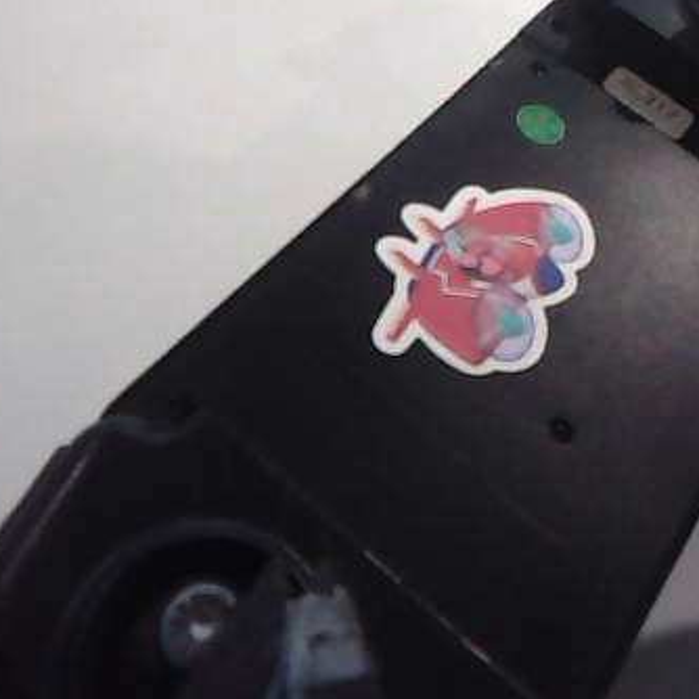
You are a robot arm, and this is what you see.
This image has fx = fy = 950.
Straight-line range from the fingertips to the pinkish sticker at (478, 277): 89 millimetres.
